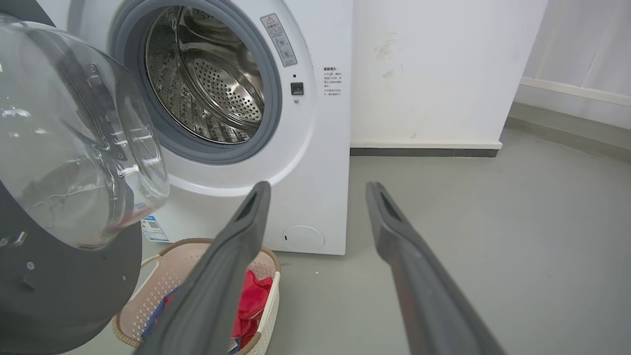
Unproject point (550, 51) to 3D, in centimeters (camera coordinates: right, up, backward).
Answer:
(121.8, 63.3, -117.4)

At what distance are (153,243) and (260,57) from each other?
70.0 centimetres

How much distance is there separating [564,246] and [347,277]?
2.122ft

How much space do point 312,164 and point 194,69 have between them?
0.601m

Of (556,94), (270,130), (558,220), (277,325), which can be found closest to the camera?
(270,130)

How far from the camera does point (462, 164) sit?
1.044 metres

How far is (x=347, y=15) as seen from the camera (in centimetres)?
34.8

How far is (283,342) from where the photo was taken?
0.530 metres

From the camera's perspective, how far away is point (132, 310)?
1.565ft

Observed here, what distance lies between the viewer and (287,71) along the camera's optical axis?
424 mm

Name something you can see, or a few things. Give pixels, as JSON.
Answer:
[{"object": "door", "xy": [58, 296]}]

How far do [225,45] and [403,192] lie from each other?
2.618 feet

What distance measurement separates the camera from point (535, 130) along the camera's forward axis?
48.22 inches

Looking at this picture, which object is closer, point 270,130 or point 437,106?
point 270,130

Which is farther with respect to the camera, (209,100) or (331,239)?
(209,100)

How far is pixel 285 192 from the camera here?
560 millimetres

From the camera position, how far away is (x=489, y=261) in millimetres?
662

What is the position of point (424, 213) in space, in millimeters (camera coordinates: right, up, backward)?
(383, -130, -828)
